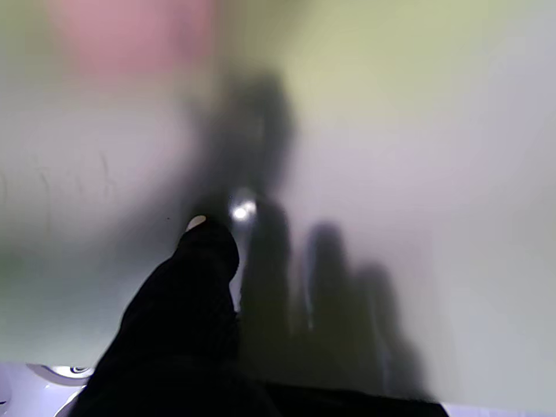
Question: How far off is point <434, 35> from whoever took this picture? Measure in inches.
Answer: Depth: 5.7 in.

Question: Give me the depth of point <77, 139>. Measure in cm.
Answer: Roughly 13.6 cm.

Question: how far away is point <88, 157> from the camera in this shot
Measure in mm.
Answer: Maybe 138 mm.

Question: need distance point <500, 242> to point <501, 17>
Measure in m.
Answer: Close to 0.104 m.

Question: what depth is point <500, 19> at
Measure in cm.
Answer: About 14.6 cm from the camera.

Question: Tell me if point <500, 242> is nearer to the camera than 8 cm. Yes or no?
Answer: No

